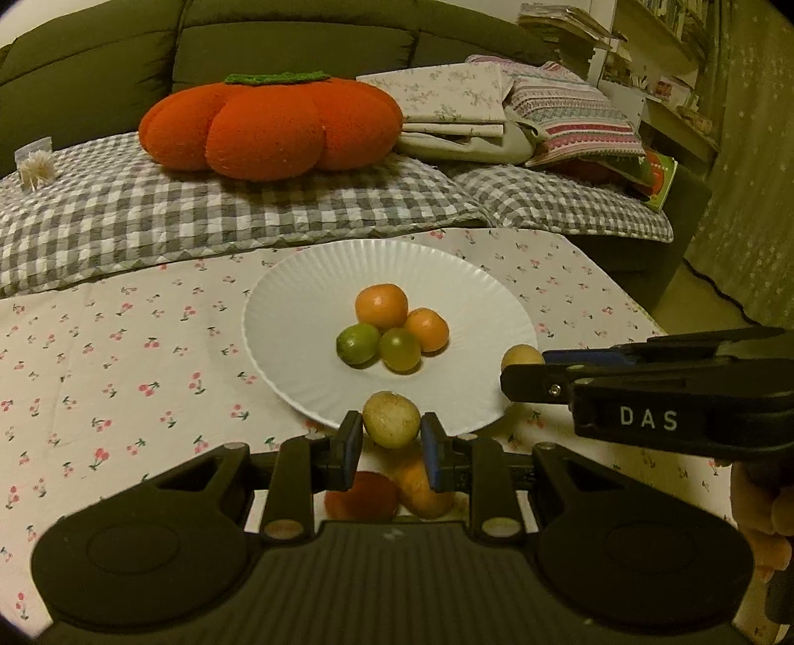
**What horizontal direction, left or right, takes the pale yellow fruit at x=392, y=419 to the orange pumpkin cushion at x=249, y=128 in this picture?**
left

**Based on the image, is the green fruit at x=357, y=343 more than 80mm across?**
No

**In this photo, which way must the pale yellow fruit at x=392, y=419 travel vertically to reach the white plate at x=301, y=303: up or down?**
up

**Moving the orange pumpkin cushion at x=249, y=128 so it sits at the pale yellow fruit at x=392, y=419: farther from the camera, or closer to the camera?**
closer

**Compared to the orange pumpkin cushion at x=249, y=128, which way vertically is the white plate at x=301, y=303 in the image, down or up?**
down

